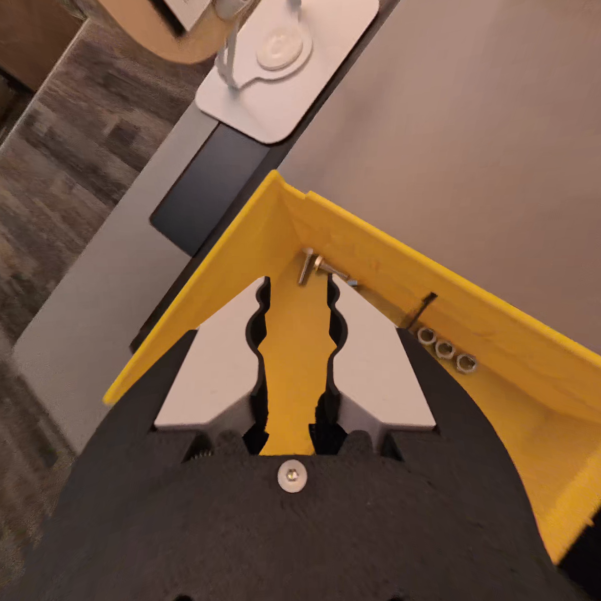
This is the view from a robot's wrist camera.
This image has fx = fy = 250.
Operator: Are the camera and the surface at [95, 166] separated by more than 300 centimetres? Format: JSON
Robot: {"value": false}
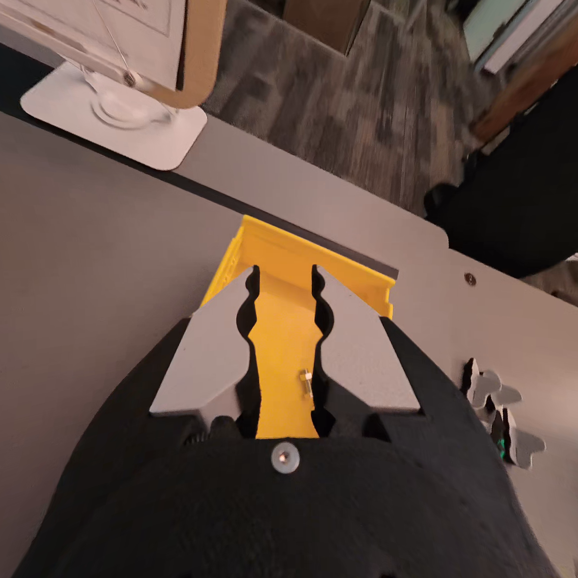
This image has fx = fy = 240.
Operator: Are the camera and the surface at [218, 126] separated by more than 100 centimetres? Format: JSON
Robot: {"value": false}
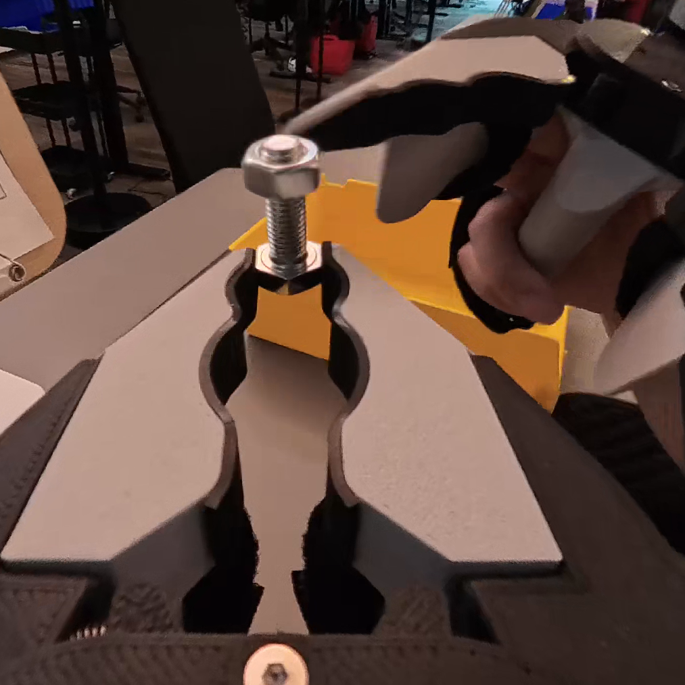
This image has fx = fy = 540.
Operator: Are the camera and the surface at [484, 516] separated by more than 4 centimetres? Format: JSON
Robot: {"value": true}
